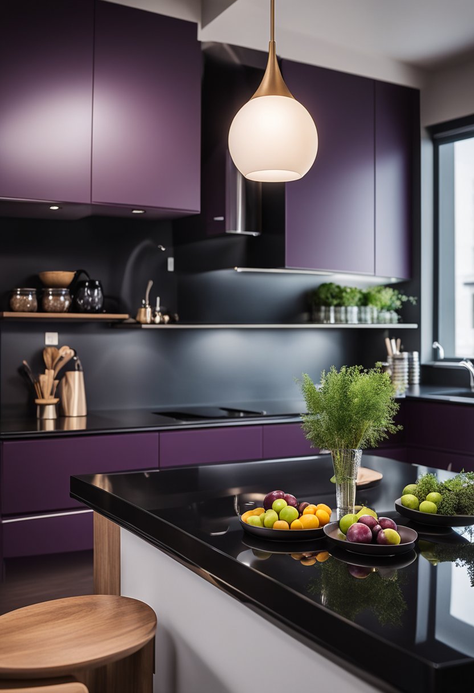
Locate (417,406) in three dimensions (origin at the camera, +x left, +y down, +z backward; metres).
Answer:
(-1.05, 0.35, -4.21)

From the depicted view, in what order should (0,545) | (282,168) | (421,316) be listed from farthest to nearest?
(421,316)
(0,545)
(282,168)

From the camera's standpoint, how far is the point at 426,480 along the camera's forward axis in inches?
69.6

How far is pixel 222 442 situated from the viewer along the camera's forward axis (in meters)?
3.61

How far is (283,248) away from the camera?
419 cm

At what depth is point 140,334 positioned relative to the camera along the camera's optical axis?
4.16 metres

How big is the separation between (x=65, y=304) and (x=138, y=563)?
6.41 ft

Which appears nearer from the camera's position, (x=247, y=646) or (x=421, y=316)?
(x=247, y=646)

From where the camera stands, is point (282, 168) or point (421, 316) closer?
point (282, 168)

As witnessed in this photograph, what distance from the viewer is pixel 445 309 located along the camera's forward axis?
4941 mm

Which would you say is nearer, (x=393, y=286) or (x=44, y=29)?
(x=44, y=29)

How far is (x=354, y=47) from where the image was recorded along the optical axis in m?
4.51

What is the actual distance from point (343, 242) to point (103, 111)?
1683mm

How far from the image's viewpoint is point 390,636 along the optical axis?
1047 millimetres

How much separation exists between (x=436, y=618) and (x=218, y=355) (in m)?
3.35

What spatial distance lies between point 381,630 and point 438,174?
14.2ft

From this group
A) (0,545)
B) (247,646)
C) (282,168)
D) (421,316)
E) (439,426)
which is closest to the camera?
(247,646)

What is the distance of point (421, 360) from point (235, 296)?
4.58ft

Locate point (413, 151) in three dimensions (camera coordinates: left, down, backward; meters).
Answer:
(-1.20, -1.32, -4.90)

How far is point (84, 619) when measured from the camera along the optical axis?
1655 millimetres

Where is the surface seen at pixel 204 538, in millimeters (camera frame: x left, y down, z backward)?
(69, 407, -1529)

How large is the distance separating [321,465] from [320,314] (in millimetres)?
2361

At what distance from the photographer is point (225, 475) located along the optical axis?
7.18 ft
